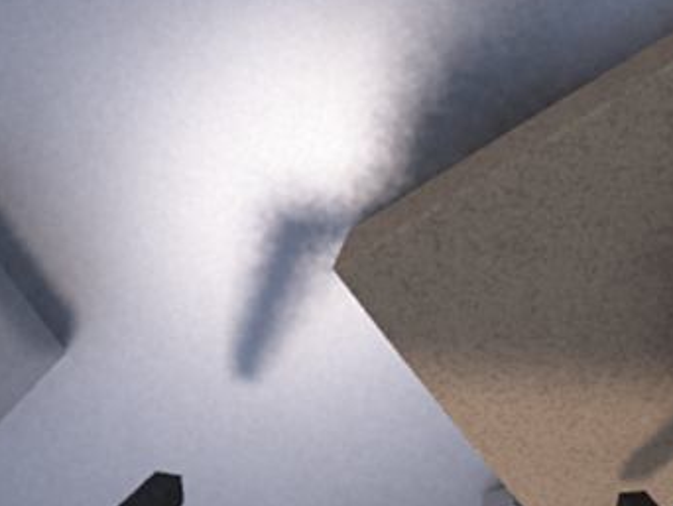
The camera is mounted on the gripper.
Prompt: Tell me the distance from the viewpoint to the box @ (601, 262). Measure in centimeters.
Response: 9.9 centimetres

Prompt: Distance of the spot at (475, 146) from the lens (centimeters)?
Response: 11.6 centimetres

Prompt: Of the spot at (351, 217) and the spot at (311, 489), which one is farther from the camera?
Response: The spot at (311, 489)

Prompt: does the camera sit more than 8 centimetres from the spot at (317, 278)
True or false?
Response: True

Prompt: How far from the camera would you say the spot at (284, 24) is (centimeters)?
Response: 11.3 centimetres

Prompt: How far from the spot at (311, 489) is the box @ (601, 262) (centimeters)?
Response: 11.4 centimetres

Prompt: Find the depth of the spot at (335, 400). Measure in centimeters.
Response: 15.1 centimetres

